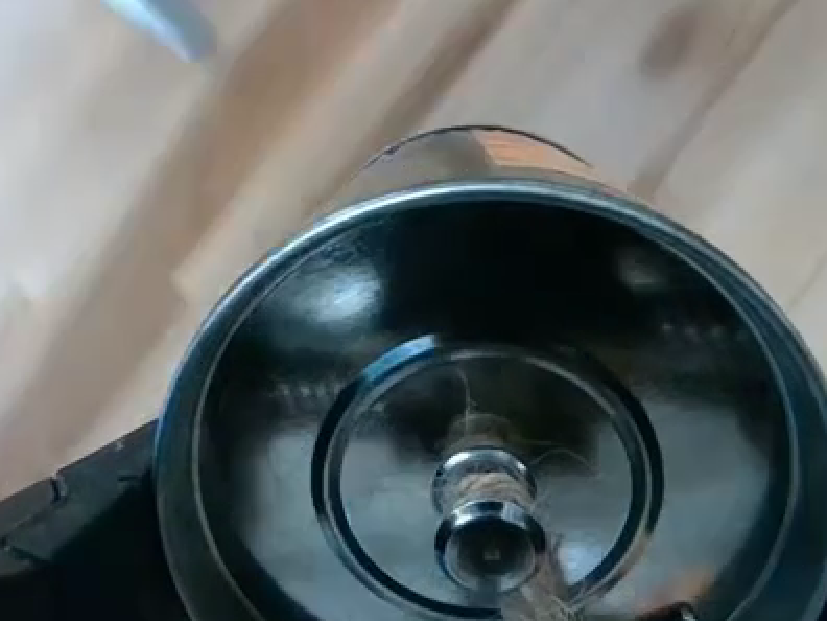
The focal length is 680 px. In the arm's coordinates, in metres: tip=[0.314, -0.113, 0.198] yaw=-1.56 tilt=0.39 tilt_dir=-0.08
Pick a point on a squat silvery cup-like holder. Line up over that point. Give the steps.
Squat silvery cup-like holder: pixel (495, 431)
Going straight down, the gripper lands at: (468, 428)
Error right in the picture ≈ -0.002 m
Error up in the picture ≈ 0.005 m
Picture right, in the arm's axes = (cos(yaw), sin(yaw)) = (cos(-1.56), sin(-1.56)) = (0.011, -1.000)
Picture up, in the arm's axes = (-sin(yaw), cos(yaw)) = (1.000, 0.011)
Move = error right × picture right + error up × picture up = -0.002 × (0.011, -1.000) + 0.005 × (1.000, 0.011) = (0.005, 0.002) m
Goal = tip + move = (0.314, -0.113) + (0.005, 0.002) = (0.319, -0.111) m
Length of the move = √(0.005² + 0.002²) = 0.005 m
Lined up to begin with (within 0.02 m)? 0.005 < 0.02, so yes
